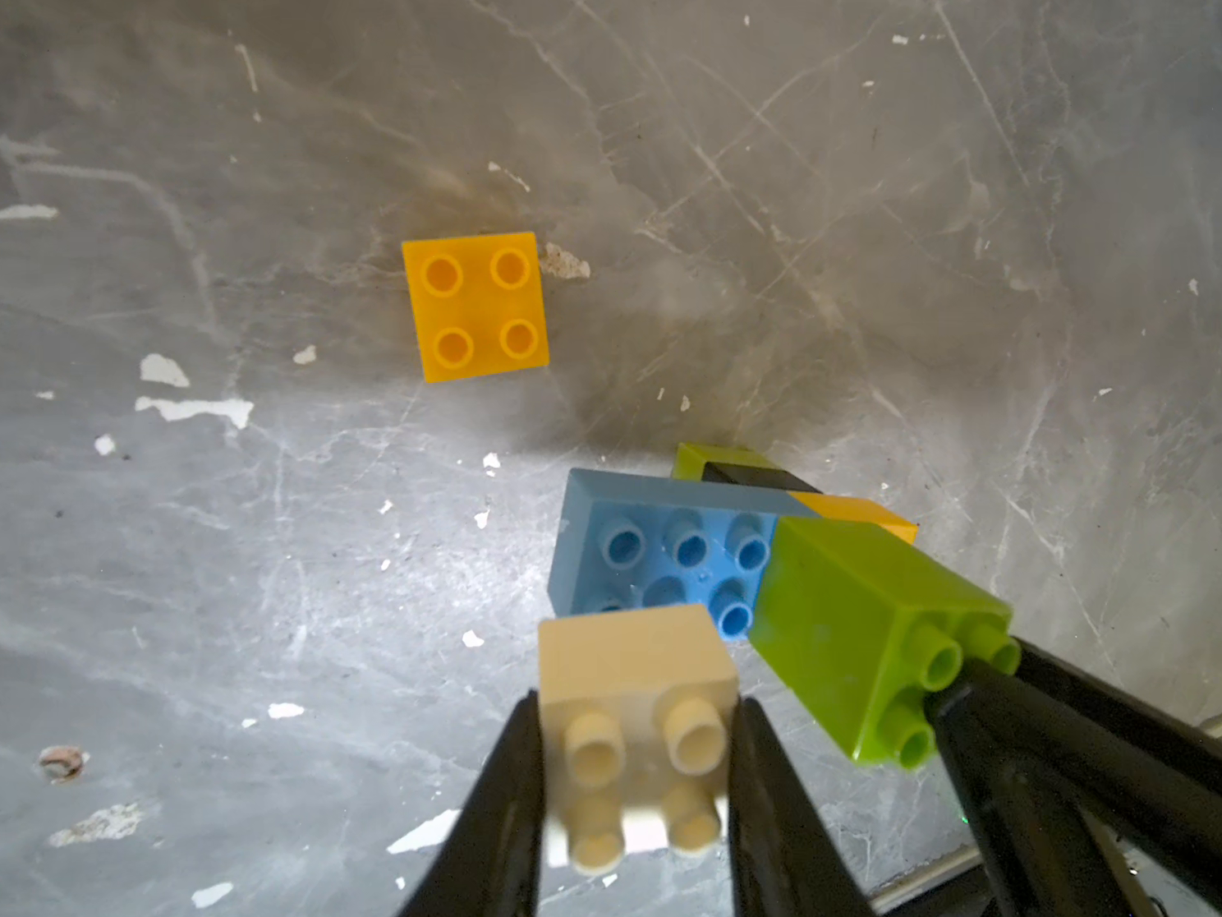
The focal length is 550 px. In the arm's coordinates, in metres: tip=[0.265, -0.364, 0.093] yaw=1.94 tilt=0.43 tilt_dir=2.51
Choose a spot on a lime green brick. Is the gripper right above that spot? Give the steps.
Lime green brick: pixel (870, 624)
Where the gripper would land: (626, 734)
Gap right in the picture ≈ 0.045 m
Gap up in the picture ≈ 0.014 m
Picture right, in the arm's axes = (cos(yaw), sin(yaw)) = (cos(1.94), sin(1.94)) = (-0.361, 0.933)
Picture up, in the arm's axes = (-sin(yaw), cos(yaw)) = (-0.933, -0.361)
Move = gap right × picture right + gap up × picture up = 0.045 × (-0.361, 0.933) + 0.014 × (-0.933, -0.361) = (-0.029, 0.037) m
Target = tip + move = (0.265, -0.364) + (-0.029, 0.037) = (0.236, -0.327) m
Distance to move = √((-0.029)² + 0.037²) = 0.047 m
Lined up (within 0.02 m)? 0.047 ≥ 0.02, so no
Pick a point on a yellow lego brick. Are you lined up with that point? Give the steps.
Yellow lego brick: pixel (476, 295)
Where the gripper would land: (626, 734)
Gap right in the picture ≈ -0.013 m
Gap up in the picture ≈ 0.068 m
Picture right, in the arm's axes = (cos(yaw), sin(yaw)) = (cos(1.94), sin(1.94)) = (-0.361, 0.933)
Picture up, in the arm's axes = (-sin(yaw), cos(yaw)) = (-0.933, -0.361)
Move = gap right × picture right + gap up × picture up = -0.013 × (-0.361, 0.933) + 0.068 × (-0.933, -0.361) = (-0.059, -0.037) m
Target = tip + move = (0.265, -0.364) + (-0.059, -0.037) = (0.206, -0.401) m
Distance to move = √((-0.059)² + (-0.037)²) = 0.070 m
Lined up (within 0.02 m)? 0.070 ≥ 0.02, so no
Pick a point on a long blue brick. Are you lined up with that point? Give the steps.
Long blue brick: pixel (657, 541)
Where the gripper would land: (626, 734)
Gap right in the picture ≈ 0.017 m
Gap up in the picture ≈ 0.019 m
Picture right, in the arm's axes = (cos(yaw), sin(yaw)) = (cos(1.94), sin(1.94)) = (-0.361, 0.933)
Picture up, in the arm's axes = (-sin(yaw), cos(yaw)) = (-0.933, -0.361)
Move = gap right × picture right + gap up × picture up = 0.017 × (-0.361, 0.933) + 0.019 × (-0.933, -0.361) = (-0.024, 0.009) m
Target = tip + move = (0.265, -0.364) + (-0.024, 0.009) = (0.241, -0.355) m
Distance to move = √((-0.024)² + 0.009²) = 0.026 m
Lined up (within 0.02 m)? 0.026 ≥ 0.02, so no
